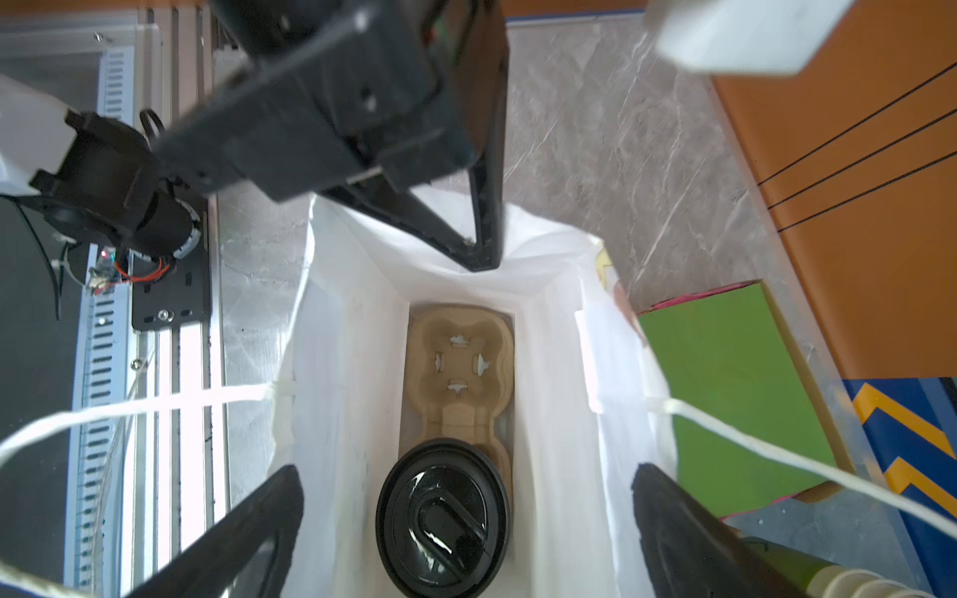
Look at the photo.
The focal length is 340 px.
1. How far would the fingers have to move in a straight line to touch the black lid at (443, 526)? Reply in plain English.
The straight-line distance between the gripper tips and the black lid at (443, 526) is 6.2 inches.
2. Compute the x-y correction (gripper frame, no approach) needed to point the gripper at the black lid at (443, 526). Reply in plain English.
To center the black lid at (443, 526) on the tool axis, the gripper moves 0.7 inches to the left and 5.5 inches down.
